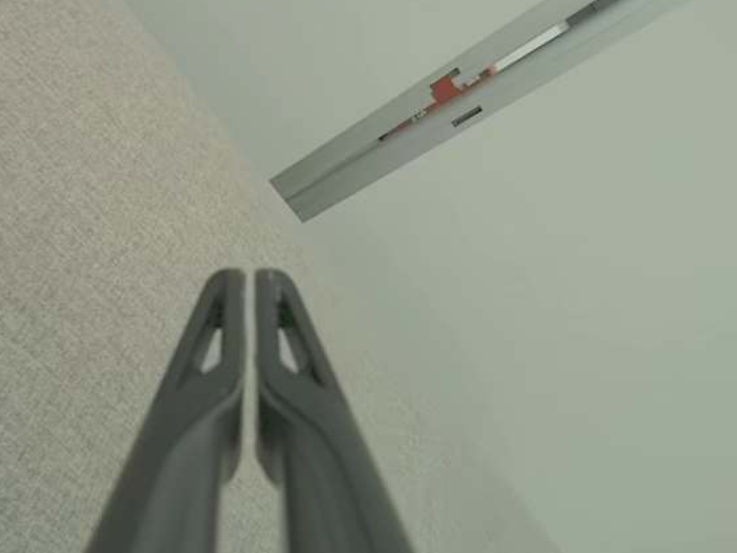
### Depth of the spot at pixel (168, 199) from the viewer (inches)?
approximately 12.1 inches

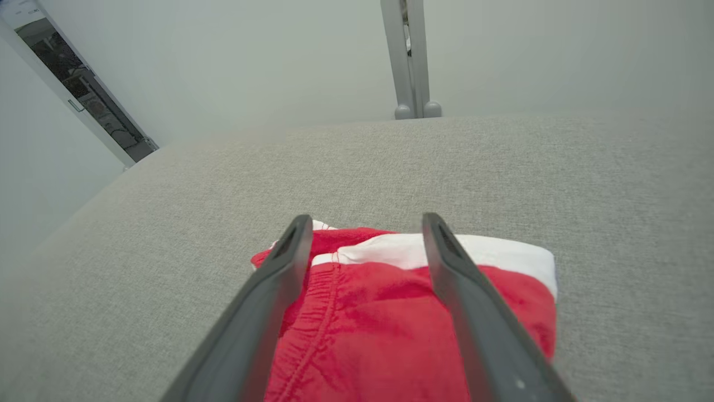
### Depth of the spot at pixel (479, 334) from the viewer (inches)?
approximately 2.5 inches

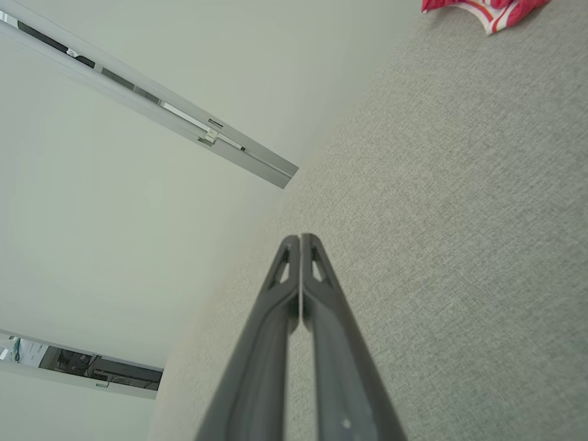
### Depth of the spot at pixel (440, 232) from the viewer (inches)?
approximately 7.4 inches

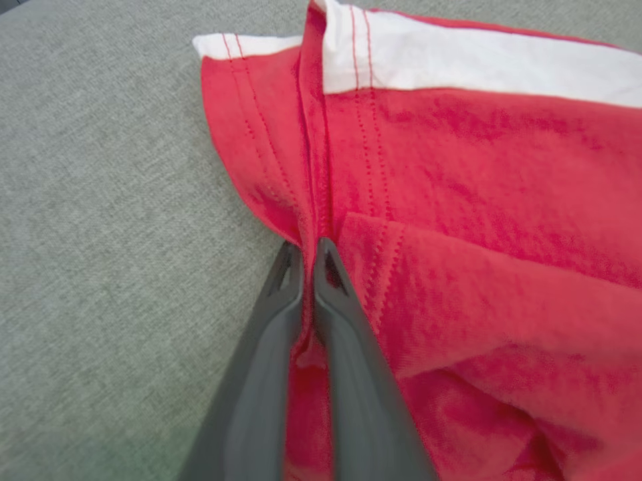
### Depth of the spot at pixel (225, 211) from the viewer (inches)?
approximately 4.2 inches

